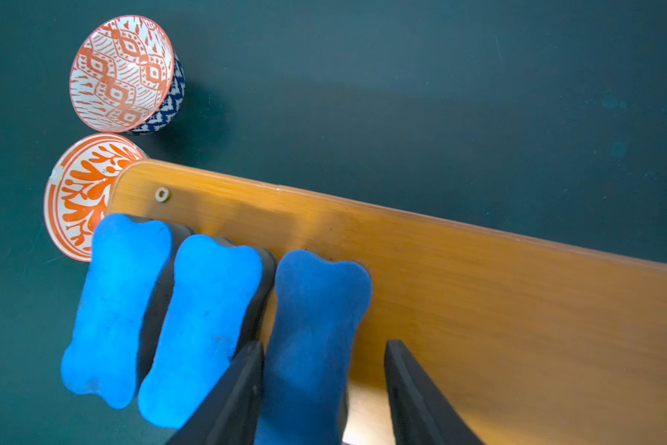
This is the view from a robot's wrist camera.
How much space is there between your fingertips and the blue eraser @ [323, 292] (cm)? Reply in plain English. Answer: Distance from the claw tips to the blue eraser @ [323, 292] is estimated at 3 cm.
What lateral and vertical jog brings the TCP onto the line toward the orange-patterned bowl @ [86, 171] (cm)? Reply in plain English. Answer: For a straight-on approach to the orange-patterned bowl @ [86, 171], shift the end effector 24 cm to the left and 1 cm up.
How far forward until the jaws are level with the orange-patterned bowl @ [86, 171] (cm)? Reply in plain English. Answer: The approach depth from the fingertips to the orange-patterned bowl @ [86, 171] is about 18 cm.
